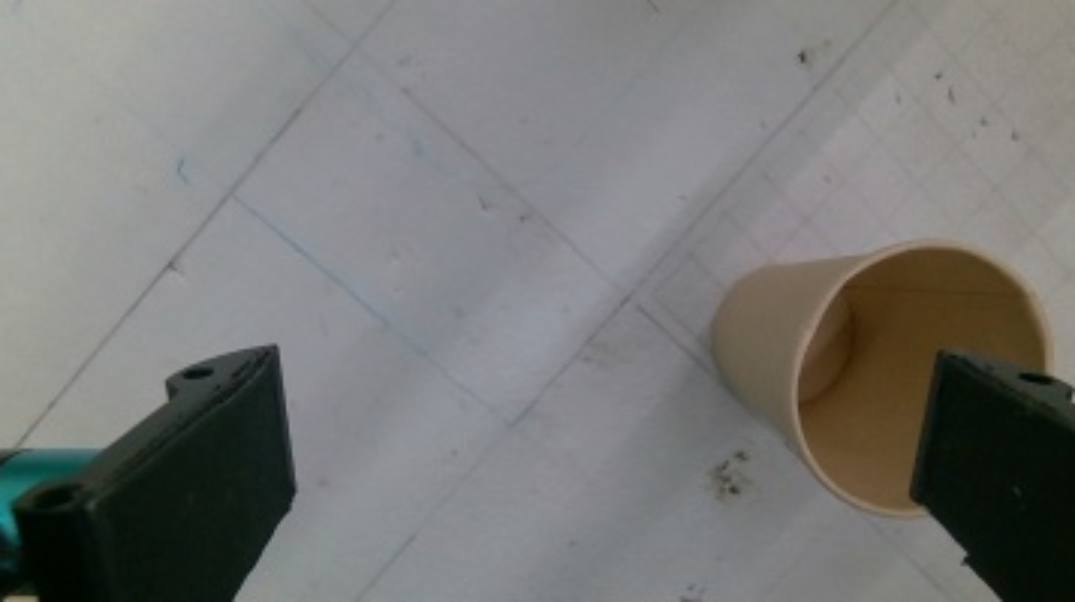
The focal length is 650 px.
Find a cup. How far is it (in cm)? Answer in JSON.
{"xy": [886, 371], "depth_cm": 22.5}
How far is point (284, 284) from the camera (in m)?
0.219
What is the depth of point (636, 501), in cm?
24.2
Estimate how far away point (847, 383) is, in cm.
23.9
